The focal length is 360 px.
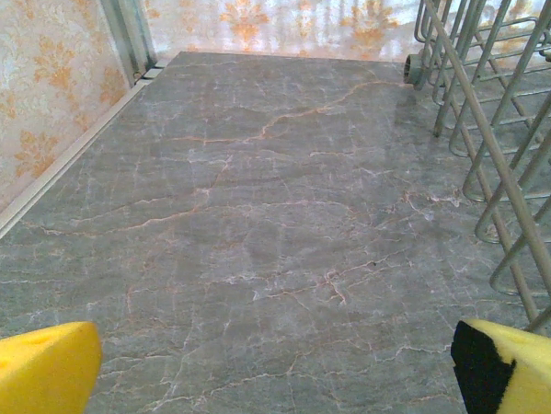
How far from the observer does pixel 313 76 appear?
0.385 metres

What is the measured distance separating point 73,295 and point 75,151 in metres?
0.158

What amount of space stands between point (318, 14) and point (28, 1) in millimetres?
284

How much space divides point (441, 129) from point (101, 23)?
0.390 m

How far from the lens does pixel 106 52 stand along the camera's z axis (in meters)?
0.430

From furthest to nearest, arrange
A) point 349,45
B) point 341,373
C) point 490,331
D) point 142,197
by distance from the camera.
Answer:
1. point 349,45
2. point 142,197
3. point 341,373
4. point 490,331

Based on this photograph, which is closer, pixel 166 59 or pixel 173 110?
pixel 173 110

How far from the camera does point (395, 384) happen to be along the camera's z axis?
0.167 m

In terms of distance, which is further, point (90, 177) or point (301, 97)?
point (301, 97)

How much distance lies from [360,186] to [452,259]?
0.079 m

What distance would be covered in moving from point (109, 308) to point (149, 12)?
0.385m

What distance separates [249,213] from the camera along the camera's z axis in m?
0.247

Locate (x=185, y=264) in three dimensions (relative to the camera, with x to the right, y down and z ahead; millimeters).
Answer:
(-55, 35, 220)

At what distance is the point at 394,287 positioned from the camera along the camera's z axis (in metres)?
0.203

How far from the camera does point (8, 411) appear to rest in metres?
0.065

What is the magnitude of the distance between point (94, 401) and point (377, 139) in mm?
261

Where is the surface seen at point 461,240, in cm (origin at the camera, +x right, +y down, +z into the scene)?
(11.5, 2.1, 22.4)

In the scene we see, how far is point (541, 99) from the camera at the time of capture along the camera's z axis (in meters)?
0.334

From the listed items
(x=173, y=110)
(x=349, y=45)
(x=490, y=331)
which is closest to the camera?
(x=490, y=331)

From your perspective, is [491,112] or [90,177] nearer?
[90,177]

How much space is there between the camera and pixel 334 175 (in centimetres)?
27.2

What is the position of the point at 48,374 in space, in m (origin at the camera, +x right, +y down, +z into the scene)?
(-0.048, 0.035, 0.075)

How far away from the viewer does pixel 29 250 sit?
0.232 metres
